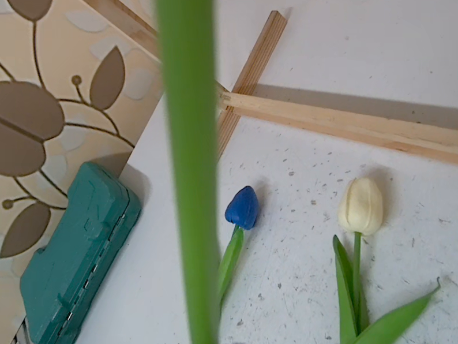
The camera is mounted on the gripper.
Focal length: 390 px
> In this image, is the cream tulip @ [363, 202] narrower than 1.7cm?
nope
